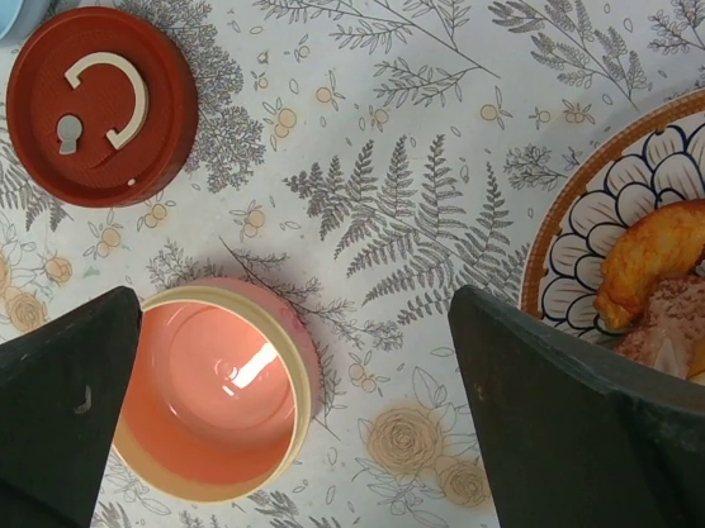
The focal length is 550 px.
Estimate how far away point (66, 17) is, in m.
0.31
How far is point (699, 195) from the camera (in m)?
0.26
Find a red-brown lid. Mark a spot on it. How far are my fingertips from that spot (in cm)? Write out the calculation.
Where the fingertips would meet: pixel (293, 297), depth ≈ 14.9 cm
Red-brown lid: pixel (107, 176), depth ≈ 32.2 cm
Ahead = object depth − fingertip depth = 32.2 − 14.9 = 17.3 cm
Right of the fingertips ≈ -11.1 cm
Down from the fingertips ≈ -5.0 cm
Total distance = √(ahead² + right² + down²) = √(17.3² + (-11.1)² + (-5.0)²) = 21.2 cm
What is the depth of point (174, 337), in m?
0.33
